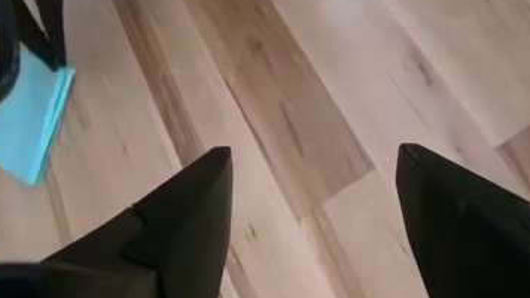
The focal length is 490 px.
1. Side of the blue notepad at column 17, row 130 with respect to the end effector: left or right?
For the blue notepad at column 17, row 130, it's left.
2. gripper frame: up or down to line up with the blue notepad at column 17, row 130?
Move down.
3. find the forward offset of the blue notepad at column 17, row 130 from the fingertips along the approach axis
19.1 cm along the approach axis.
